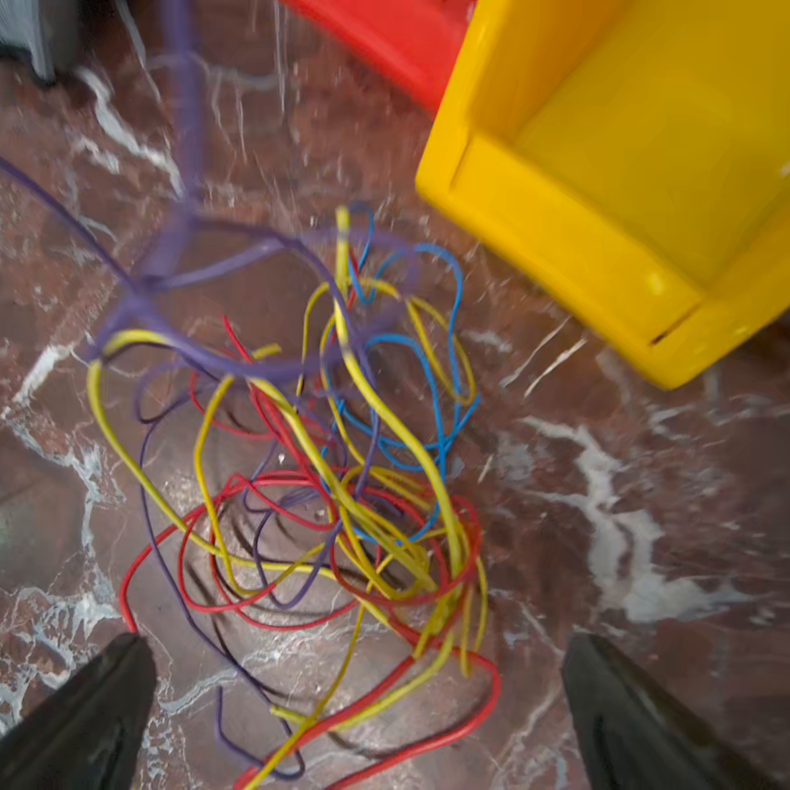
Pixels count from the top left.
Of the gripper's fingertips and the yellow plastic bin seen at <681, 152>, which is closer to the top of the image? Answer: The yellow plastic bin seen at <681, 152>
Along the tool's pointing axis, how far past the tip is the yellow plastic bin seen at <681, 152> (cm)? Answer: About 14.8 centimeters
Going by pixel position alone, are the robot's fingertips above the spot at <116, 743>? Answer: Yes
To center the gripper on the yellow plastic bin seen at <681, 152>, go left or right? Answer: Right
